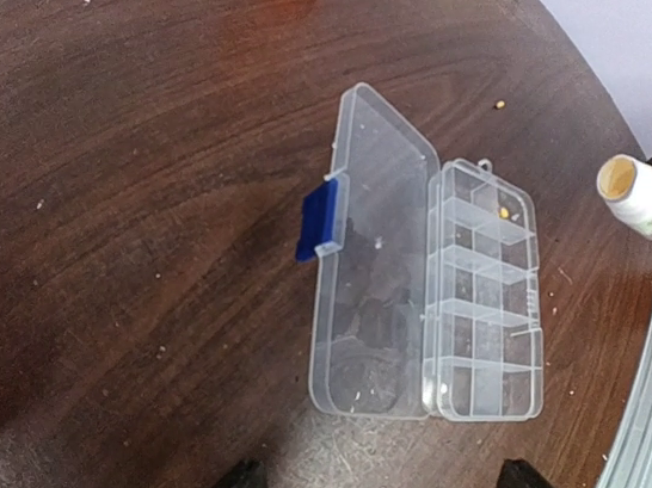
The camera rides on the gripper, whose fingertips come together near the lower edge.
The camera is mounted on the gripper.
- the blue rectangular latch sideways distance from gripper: 2 cm to the left
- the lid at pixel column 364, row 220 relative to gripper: 1 cm to the left, 5 cm up and 8 cm forward
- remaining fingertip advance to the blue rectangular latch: 7 cm
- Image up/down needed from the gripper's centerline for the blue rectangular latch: up
